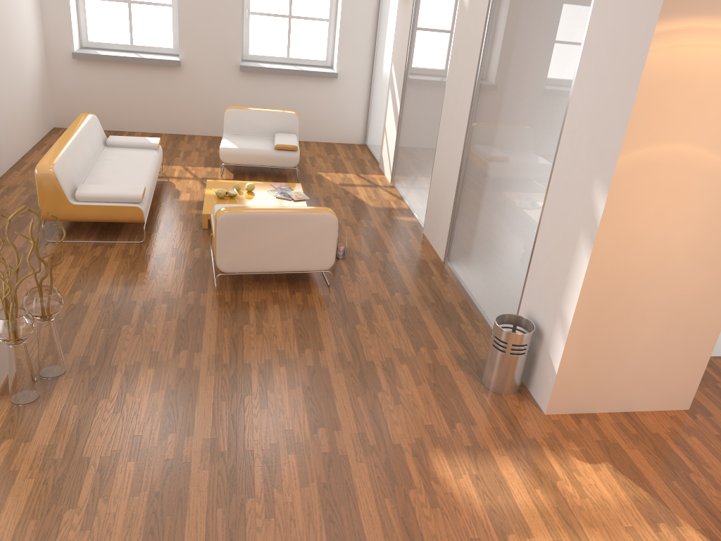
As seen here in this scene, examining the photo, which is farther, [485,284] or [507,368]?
[485,284]

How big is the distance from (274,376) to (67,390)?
3.86ft

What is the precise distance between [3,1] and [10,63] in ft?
2.03

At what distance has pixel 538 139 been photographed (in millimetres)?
3966

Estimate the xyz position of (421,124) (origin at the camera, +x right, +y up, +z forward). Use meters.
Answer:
(0.63, 1.52, 6.49)

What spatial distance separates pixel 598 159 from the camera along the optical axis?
3.28 m

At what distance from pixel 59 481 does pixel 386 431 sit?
65.7 inches

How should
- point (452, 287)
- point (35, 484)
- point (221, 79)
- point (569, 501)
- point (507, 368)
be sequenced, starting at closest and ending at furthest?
1. point (35, 484)
2. point (569, 501)
3. point (507, 368)
4. point (452, 287)
5. point (221, 79)

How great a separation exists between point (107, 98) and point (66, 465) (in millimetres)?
6527

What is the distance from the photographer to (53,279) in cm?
469

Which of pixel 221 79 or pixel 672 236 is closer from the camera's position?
pixel 672 236

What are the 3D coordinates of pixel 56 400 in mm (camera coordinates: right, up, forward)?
(-1689, -722, 3472)

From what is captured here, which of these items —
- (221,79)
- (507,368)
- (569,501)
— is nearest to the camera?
(569,501)

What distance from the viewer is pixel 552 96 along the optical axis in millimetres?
3807

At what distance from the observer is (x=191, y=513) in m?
2.87

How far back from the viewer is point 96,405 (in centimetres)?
347

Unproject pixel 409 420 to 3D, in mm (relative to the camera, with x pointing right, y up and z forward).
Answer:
(284, -869, 3625)

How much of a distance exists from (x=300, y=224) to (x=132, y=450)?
207 cm

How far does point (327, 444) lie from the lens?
11.1 feet

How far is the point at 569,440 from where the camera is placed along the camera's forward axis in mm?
3603

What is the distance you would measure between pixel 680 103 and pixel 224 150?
515 cm

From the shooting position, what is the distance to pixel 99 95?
8333mm

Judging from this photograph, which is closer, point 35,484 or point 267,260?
point 35,484
